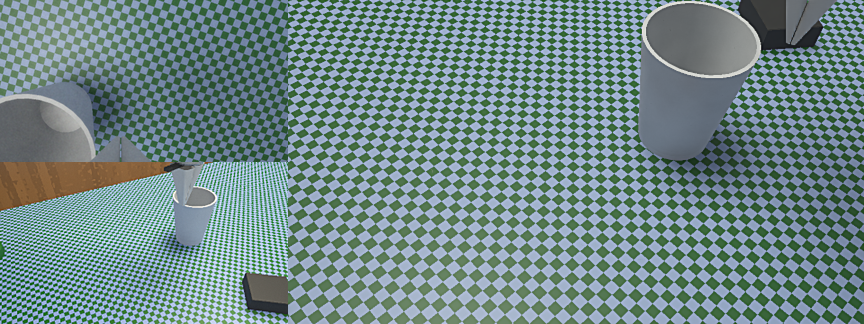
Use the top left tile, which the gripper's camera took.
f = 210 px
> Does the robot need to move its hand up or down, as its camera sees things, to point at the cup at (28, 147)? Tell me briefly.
In the picture, down.
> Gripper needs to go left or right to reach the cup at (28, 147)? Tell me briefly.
Left for the cup at (28, 147).
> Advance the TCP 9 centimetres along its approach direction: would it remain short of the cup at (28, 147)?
No.
